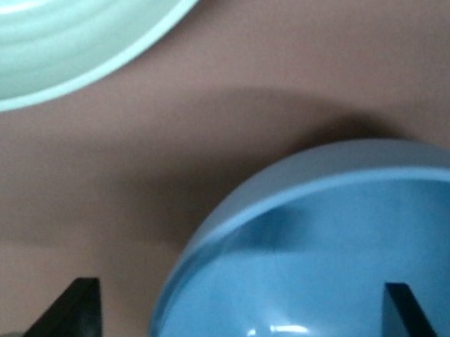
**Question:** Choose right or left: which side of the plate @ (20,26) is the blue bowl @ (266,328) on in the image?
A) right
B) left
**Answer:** A) right

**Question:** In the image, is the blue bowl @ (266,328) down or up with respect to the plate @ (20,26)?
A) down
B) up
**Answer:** A) down

